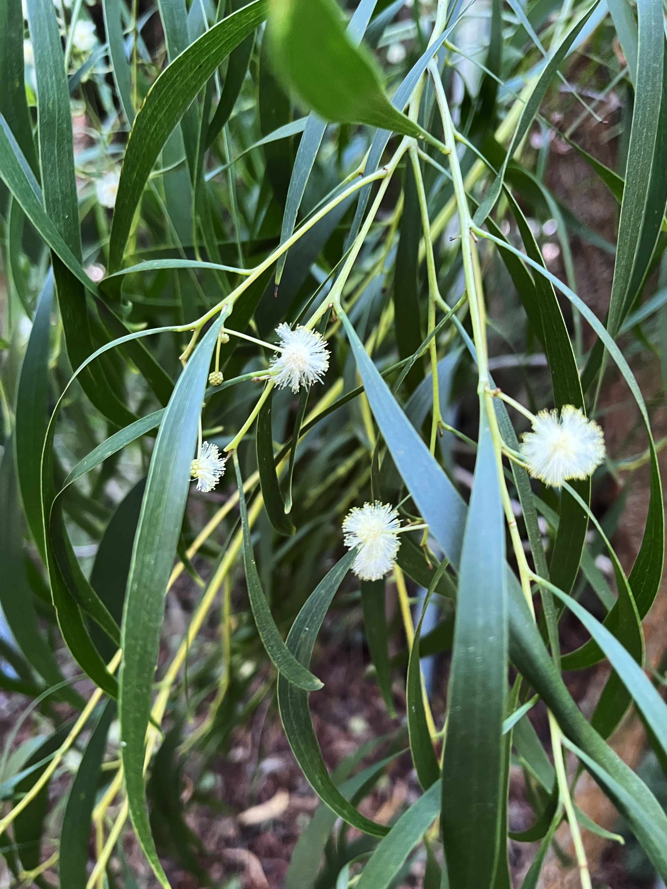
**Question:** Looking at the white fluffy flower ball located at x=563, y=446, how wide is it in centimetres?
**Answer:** 1.0cm

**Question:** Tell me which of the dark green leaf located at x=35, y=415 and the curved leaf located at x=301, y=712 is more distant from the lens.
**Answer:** the dark green leaf

